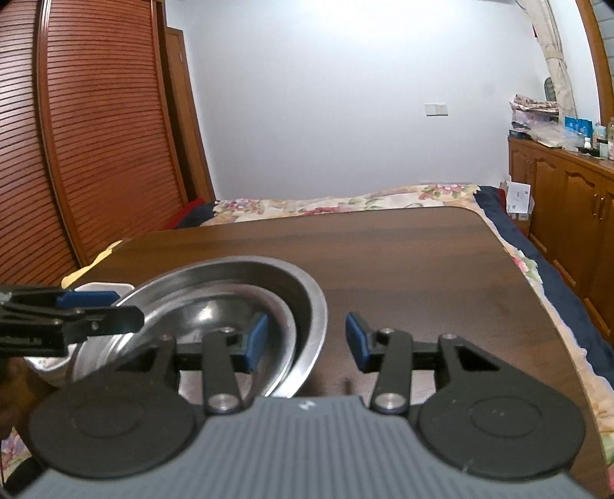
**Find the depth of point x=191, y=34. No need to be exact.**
It's roughly 183 centimetres from the lens.

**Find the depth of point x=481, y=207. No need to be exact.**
It's roughly 106 centimetres from the lens.

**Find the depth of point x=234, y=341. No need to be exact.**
It's roughly 10 centimetres from the lens.

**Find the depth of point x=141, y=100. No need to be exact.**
It's roughly 103 centimetres from the lens.

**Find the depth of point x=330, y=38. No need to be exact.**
It's roughly 167 centimetres from the lens.

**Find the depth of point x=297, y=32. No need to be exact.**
It's roughly 170 centimetres from the lens.

